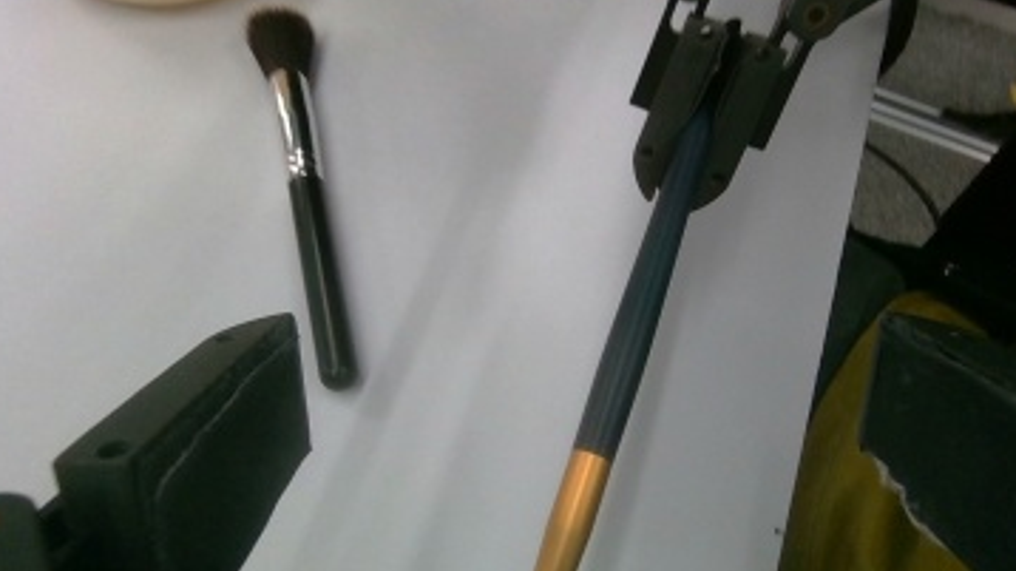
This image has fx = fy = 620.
- the small bristle tuft width: 2 cm
- sensor-to-small bristle tuft distance: 23 cm
